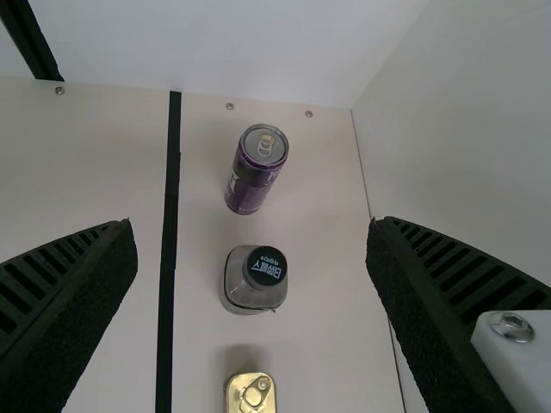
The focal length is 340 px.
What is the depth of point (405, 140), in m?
0.48
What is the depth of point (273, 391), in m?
0.38
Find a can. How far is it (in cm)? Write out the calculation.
Location: (263, 148)
Edges: (234, 159), (274, 179)
Apparent span = √((274 - 234)² + (179 - 159)²) = 45 px
True span ≈ 5.2 cm
Depth = focal length · true span / apparent span = 340 · 5.2 / 45 = 39.3 cm
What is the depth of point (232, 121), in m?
0.56
